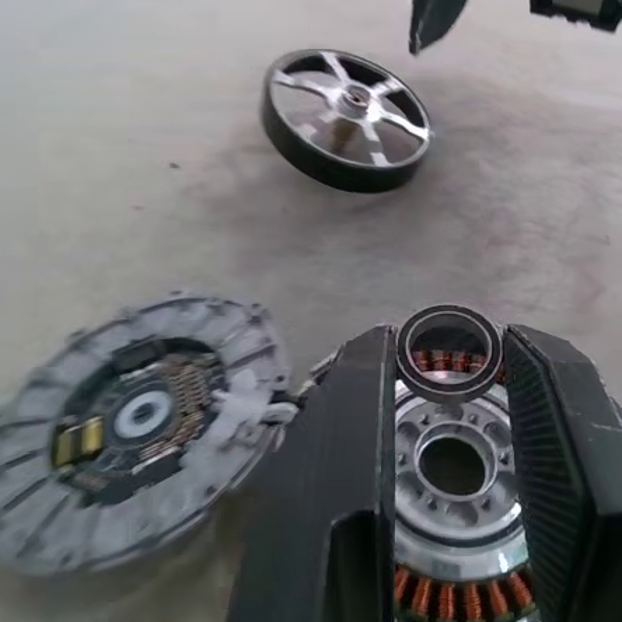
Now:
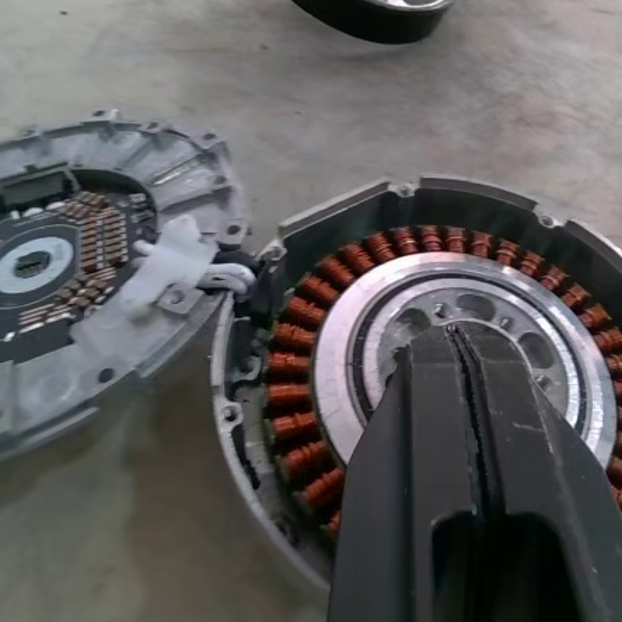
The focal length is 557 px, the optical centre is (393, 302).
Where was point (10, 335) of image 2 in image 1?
[138, 467]
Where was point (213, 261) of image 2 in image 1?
[269, 402]
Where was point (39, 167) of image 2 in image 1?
[139, 339]
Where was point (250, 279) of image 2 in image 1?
[294, 412]
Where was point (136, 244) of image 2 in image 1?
[214, 393]
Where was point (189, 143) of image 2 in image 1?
[242, 311]
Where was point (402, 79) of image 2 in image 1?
[394, 221]
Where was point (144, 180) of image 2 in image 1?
[213, 342]
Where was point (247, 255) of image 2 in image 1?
[291, 396]
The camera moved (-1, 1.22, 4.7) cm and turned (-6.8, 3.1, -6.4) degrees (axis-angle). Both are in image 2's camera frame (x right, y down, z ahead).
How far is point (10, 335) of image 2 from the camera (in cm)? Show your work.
Match in image 1: (138, 467)
Lens distortion: small
With the camera's turn undone = (138, 467) rotated by (6.8, -3.1, 6.4) degrees = (94, 370)
Shift in x = 94 - 10 = 84 px
Pixels from centre = 94 - 393 = -299 px
Depth = (focal length * move right - pixels from centre * move ahead) / shift = (557 * (-1) - (-299) * 4.7) / 84 = (-557 - (-1405.3)) / 84 = 848.3 / 84 = 10.1 cm
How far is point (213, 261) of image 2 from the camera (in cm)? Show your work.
Match in image 1: (269, 402)
Lens distortion: small
With the camera's turn undone = (269, 402) rotated by (6.8, -3.1, 6.4) degrees = (232, 320)
Shift in y = 320 - 261 = 59 px
Pixels from centre = 320 - 302 = 18 px
Depth = (focal length * move down - pixels from centre * move ahead) / shift = (557 * 1.22 - 18 * 4.7) / 59 = (679.54 - 84.6) / 59 = 594.94 / 59 = 10.1 cm
